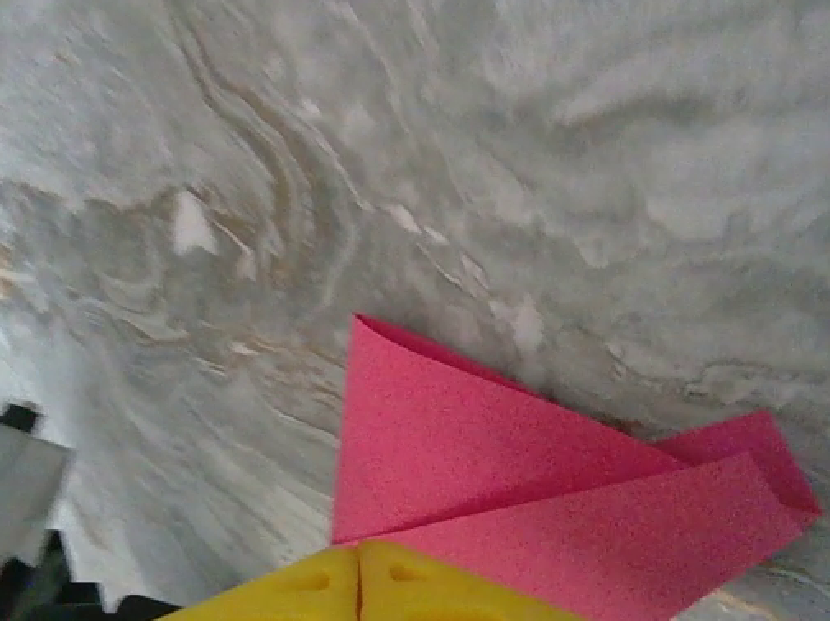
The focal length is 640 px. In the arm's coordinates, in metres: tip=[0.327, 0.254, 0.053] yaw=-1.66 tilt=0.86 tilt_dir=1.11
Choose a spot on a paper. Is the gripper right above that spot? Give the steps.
Paper: at (617, 528)
Spot straight below the gripper: (488, 508)
Gap right in the picture ≈ 0.024 m
Gap up in the picture ≈ 0.004 m
Picture right, in the arm's axes = (cos(yaw), sin(yaw)) = (cos(-1.66), sin(-1.66)) = (-0.089, -0.996)
Picture up, in the arm's axes = (-sin(yaw), cos(yaw)) = (0.996, -0.089)
Move = gap right · picture right + gap up · picture up = 0.024 · (-0.089, -0.996) + 0.004 · (0.996, -0.089) = (0.002, -0.024) m
Target = tip + move = (0.327, 0.254) + (0.002, -0.024) = (0.329, 0.230) m
Length of the move = √(0.002² + (-0.024)²) = 0.024 m
Lined up (within 0.02 m)? 0.024 ≥ 0.02, so no
